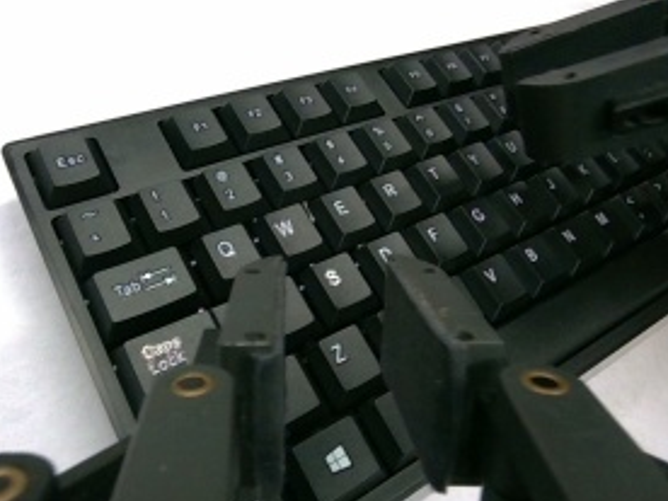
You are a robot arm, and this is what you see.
Tell me the distance between the camera and the point at (x=71, y=158). Give it in mm. Tell me briefly.
Answer:
Its depth is about 136 mm.
The point at (x=521, y=291) — depth (mm)? Tell me briefly.
Answer:
The camera is 162 mm from the point at (x=521, y=291).
Does the point at (x=49, y=269) fall at a range of less than 300 mm from the camera?
Answer:
Yes
